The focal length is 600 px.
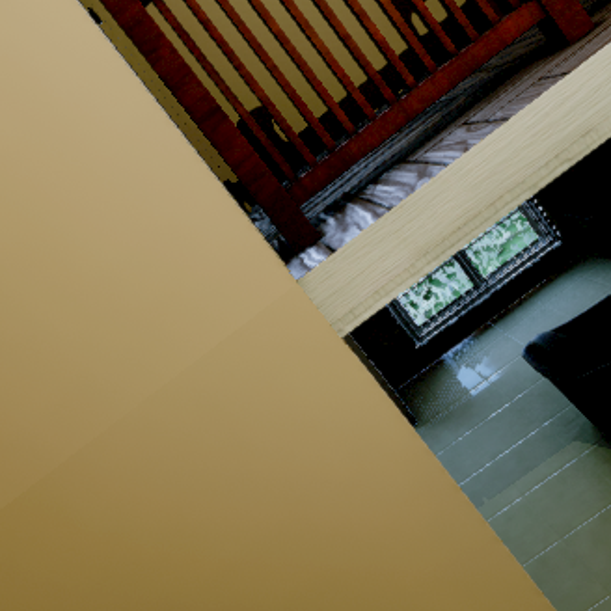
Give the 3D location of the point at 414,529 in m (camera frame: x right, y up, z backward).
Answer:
(0.29, -0.61, -1.82)

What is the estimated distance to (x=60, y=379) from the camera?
155 centimetres

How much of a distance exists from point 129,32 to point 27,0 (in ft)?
1.09

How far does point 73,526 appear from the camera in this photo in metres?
1.67

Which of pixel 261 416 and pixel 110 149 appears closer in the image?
pixel 110 149

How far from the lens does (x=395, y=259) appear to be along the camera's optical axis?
1.62 m

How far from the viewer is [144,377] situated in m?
1.59

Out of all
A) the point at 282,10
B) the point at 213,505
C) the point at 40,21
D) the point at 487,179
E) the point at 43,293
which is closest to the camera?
the point at 40,21

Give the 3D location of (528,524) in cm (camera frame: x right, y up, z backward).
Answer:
(152, -150, -467)

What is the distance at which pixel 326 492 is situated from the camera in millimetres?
1750

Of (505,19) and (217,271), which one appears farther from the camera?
(505,19)

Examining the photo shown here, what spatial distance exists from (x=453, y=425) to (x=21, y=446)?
5000 mm

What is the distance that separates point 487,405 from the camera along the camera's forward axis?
6.00 meters

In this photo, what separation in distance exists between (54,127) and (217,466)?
1.00 meters

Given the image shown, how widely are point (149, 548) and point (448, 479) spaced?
85cm

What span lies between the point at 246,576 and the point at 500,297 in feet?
19.2

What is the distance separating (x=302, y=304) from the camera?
5.25 ft

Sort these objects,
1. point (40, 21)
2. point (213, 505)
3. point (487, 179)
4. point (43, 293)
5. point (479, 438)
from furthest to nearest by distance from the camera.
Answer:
1. point (479, 438)
2. point (213, 505)
3. point (487, 179)
4. point (43, 293)
5. point (40, 21)

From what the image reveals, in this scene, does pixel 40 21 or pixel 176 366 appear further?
pixel 176 366

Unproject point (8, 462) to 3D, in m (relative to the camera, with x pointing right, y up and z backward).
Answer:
(-0.82, -0.43, -1.59)

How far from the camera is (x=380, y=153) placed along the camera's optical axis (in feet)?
7.56

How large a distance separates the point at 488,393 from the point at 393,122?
15.6 feet

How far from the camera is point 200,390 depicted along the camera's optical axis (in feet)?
5.31
